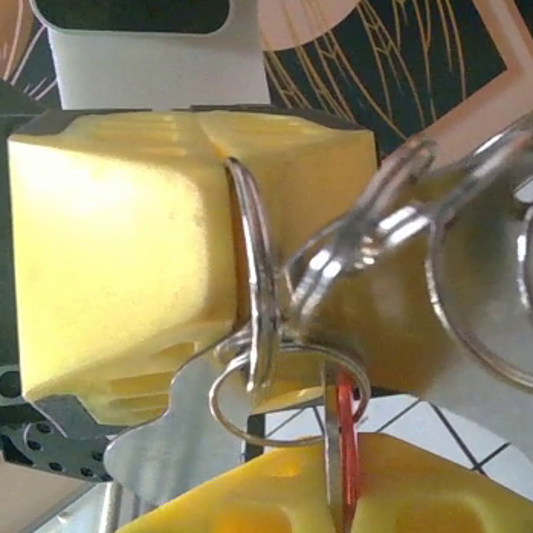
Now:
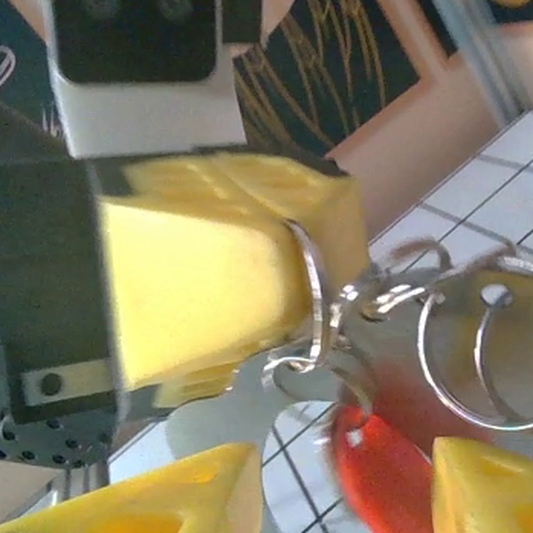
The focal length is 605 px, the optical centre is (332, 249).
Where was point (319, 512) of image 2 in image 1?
out of view
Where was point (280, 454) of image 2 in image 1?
hidden
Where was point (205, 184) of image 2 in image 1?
moved
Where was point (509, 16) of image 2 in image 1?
out of view
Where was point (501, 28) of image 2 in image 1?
out of view
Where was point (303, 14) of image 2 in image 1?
out of view
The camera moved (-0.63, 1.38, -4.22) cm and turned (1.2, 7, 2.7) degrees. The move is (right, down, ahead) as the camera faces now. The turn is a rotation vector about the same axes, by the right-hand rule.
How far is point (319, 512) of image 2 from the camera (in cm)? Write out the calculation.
Match in image 1: out of view, so can't triangulate
Depth: about 48.4 cm
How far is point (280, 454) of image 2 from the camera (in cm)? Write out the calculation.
Match in image 1: hidden, so can't triangulate
Depth: about 56.2 cm
